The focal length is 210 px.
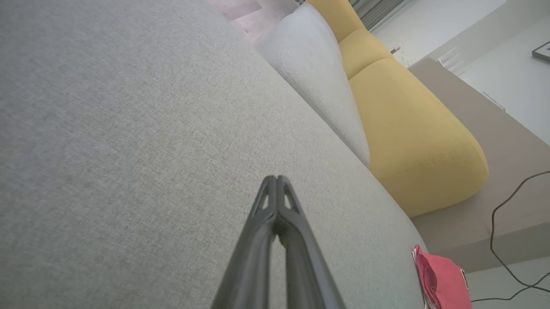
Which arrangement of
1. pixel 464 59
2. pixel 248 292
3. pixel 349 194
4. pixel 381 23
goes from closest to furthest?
pixel 248 292
pixel 349 194
pixel 464 59
pixel 381 23

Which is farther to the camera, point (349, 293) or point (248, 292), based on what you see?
point (349, 293)

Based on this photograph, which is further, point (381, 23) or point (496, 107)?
point (381, 23)

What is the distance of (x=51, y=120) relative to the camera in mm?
122

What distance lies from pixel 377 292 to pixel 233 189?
0.268m

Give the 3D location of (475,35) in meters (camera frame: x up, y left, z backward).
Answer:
(0.969, -1.513, -1.488)

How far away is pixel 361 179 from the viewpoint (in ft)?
1.475

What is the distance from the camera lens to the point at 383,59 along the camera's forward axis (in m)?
1.504

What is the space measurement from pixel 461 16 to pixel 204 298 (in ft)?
8.381

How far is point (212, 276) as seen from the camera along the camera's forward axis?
0.154m

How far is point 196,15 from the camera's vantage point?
0.302 m

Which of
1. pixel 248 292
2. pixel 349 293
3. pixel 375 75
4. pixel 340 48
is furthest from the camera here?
pixel 340 48

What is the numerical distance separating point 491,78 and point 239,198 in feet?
6.723

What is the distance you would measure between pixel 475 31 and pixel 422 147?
5.014ft

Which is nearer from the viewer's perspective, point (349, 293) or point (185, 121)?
point (185, 121)

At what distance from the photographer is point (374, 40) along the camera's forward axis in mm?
1875

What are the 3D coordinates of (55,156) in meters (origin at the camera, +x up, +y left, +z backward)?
(0.004, 0.129, -0.117)

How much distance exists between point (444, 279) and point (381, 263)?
23.6 centimetres

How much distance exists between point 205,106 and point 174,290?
0.162 metres

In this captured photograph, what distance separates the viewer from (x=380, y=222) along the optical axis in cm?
41.3

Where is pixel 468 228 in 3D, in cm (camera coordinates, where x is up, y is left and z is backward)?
(-24.3, -71.9, -74.6)

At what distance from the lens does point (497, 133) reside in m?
0.861

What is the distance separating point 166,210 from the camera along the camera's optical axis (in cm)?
14.8
